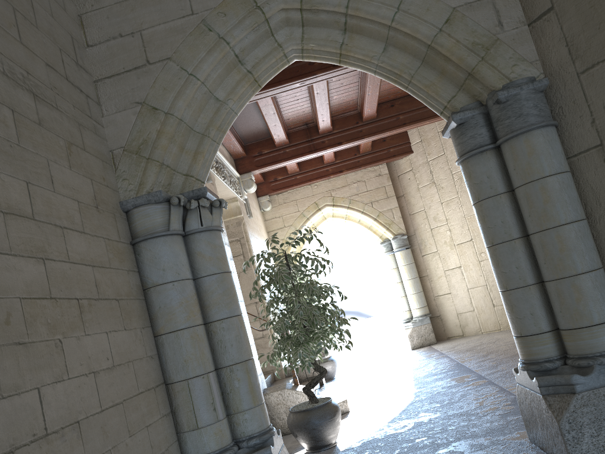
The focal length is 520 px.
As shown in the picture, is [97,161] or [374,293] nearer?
[97,161]

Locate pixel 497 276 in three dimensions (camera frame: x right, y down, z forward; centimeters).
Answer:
(98, 13, 263)

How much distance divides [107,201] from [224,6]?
114 centimetres

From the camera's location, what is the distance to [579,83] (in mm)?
2390

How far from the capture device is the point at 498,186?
8.43ft

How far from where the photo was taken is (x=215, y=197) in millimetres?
2872

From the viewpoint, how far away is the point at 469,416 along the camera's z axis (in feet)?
11.8

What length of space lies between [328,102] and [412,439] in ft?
12.4

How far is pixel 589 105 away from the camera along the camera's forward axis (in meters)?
2.37

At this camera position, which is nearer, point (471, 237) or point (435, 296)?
point (471, 237)

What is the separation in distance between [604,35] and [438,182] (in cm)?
575

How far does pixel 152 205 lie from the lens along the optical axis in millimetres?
2561

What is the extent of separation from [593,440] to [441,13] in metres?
2.08

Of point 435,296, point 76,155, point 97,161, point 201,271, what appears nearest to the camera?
point 76,155

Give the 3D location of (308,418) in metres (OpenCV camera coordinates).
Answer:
(0.04, 1.17, 3.68)

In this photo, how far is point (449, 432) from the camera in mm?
3363

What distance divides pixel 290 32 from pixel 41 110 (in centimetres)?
135

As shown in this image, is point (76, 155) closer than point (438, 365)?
Yes

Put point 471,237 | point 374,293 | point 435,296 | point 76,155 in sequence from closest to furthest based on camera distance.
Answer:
point 76,155 < point 471,237 < point 435,296 < point 374,293

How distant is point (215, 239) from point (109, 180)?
59 centimetres

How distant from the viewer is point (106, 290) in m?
2.16

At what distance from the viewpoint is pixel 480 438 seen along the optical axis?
10.1 ft

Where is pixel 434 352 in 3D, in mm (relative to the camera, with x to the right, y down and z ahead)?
(1812, 1380, 7182)
